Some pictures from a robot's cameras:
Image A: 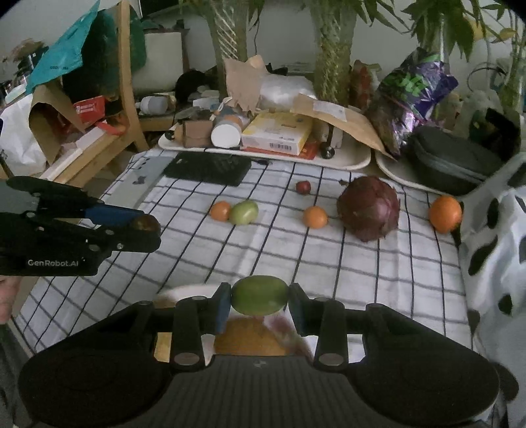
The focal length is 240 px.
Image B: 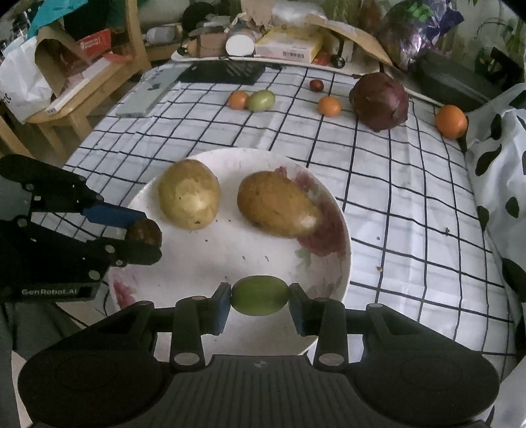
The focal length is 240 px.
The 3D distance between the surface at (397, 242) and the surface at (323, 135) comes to fifteen centimetres.
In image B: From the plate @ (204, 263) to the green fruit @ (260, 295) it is nine centimetres.
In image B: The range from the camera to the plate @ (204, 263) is twenty-one centimetres.
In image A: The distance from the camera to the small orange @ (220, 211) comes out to thirty-two centimetres.
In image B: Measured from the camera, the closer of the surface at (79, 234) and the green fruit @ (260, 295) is the green fruit @ (260, 295).
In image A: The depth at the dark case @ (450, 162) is twenty-seven centimetres.
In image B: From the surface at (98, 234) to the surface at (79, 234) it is three centimetres.
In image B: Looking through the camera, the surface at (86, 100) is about fifty-three centimetres away.
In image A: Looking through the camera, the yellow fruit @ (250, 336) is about eighteen centimetres away.
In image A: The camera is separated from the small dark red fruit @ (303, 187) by thirty-four centimetres.
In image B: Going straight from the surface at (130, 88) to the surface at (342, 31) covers ninety-seven centimetres.
